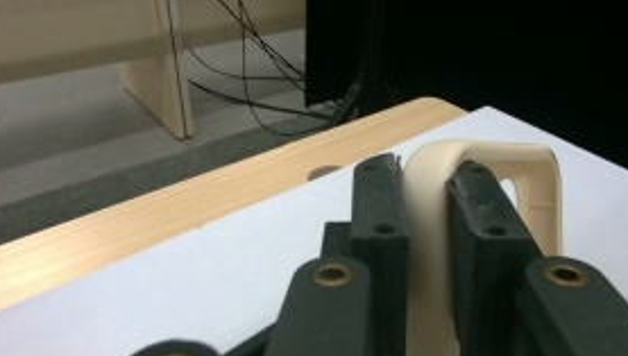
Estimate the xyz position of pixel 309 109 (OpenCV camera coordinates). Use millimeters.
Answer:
(-13, -269, 1943)

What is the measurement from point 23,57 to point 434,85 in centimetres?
113.6

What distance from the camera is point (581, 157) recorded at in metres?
0.50

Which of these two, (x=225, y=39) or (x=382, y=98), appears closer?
(x=382, y=98)

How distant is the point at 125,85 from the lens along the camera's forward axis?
2.12m

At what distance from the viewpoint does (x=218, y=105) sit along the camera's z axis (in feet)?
6.72

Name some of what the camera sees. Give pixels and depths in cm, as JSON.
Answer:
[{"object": "case", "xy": [431, 232], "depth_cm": 9.3}]

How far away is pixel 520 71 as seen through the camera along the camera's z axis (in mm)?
1155

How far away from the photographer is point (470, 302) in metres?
0.08

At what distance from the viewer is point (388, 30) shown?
4.689 ft

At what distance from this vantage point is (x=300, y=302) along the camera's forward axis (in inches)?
2.54

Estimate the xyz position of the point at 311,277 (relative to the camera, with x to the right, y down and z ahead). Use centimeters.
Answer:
(0.0, 1.4, 7.0)

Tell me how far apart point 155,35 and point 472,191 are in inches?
64.96

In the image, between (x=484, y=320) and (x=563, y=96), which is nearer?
(x=484, y=320)

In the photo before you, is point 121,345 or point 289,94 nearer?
point 121,345

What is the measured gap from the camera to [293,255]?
39.1 cm

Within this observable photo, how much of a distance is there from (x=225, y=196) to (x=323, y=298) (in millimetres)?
430

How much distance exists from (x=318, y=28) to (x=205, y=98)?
776 millimetres
